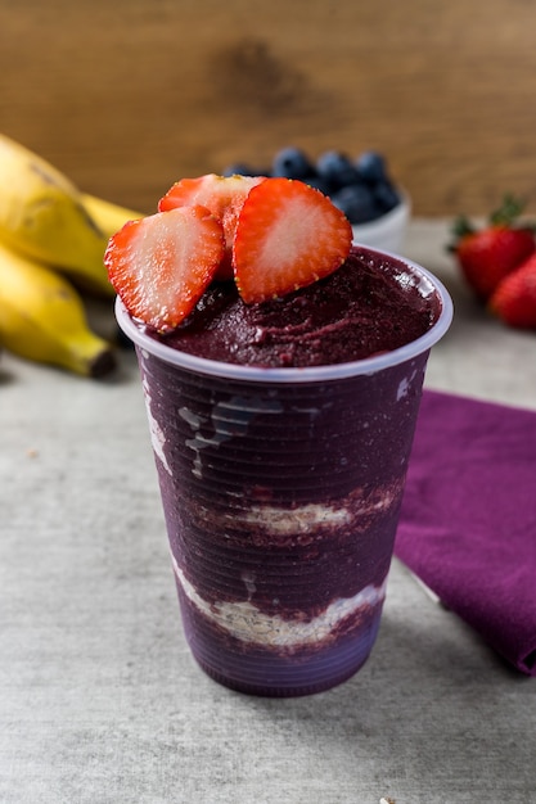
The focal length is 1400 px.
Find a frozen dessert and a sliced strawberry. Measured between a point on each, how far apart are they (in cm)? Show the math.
Frozen dessert: pixel (282, 442), depth ≈ 34.4 cm
Sliced strawberry: pixel (165, 263), depth ≈ 35.0 cm
Difference in the image plane ≈ 5.3 cm
Depth difference = 35.0 - 34.4 = 0.6 cm
Straight-line distance = sqrt(difference in the image plane^2 + depth difference^2) = sqrt(5.3^2 + 0.6^2) = 5.3 cm
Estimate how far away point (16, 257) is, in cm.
53.0
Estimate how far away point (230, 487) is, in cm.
35.1
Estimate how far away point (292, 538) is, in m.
0.355
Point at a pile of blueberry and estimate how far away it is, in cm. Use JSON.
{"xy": [337, 180], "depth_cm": 54.1}
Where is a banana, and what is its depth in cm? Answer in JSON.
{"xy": [108, 213], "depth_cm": 56.9}
